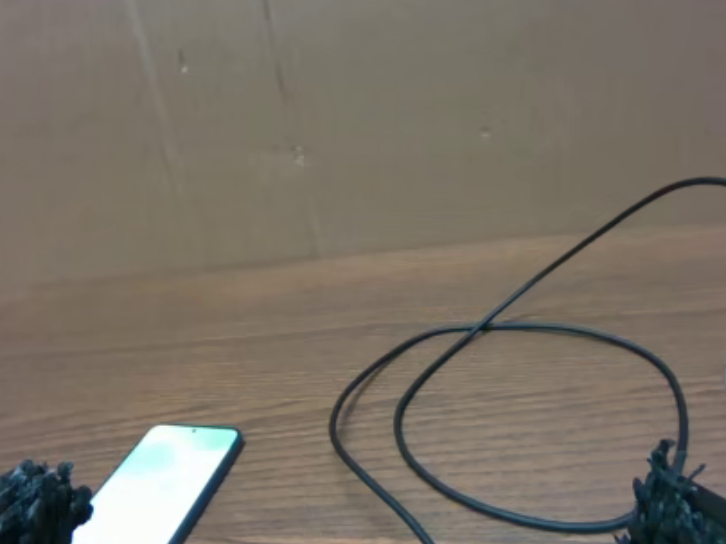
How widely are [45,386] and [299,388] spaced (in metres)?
0.24

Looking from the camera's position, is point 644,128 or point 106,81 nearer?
point 644,128

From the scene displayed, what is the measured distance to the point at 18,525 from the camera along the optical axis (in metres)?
0.08

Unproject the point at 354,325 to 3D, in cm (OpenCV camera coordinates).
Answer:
(-0.7, 4.7, 51.2)

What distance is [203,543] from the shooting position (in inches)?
12.70

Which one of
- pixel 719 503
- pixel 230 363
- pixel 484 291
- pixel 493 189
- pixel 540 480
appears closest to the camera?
pixel 719 503

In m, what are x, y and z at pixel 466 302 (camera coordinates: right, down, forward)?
(0.091, 0.027, 0.515)

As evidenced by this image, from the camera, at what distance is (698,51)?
52.2cm

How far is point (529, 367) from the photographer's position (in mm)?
417

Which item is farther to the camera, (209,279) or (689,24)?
(209,279)

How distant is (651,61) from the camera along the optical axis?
532mm

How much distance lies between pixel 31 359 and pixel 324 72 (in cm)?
40.0

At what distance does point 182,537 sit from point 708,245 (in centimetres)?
50.0

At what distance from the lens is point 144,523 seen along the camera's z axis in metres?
0.33

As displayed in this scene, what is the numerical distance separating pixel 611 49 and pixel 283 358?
1.322 feet

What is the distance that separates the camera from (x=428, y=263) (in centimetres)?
60.1

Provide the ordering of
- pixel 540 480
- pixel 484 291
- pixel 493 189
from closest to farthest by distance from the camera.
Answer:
1. pixel 540 480
2. pixel 484 291
3. pixel 493 189

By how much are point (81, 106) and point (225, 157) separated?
0.17m

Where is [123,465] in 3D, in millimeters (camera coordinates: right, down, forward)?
(-159, 129, 381)

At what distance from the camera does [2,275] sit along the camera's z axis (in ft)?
2.44

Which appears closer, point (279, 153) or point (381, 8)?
point (381, 8)

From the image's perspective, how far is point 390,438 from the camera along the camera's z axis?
0.38 meters

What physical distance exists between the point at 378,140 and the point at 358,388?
0.28 metres
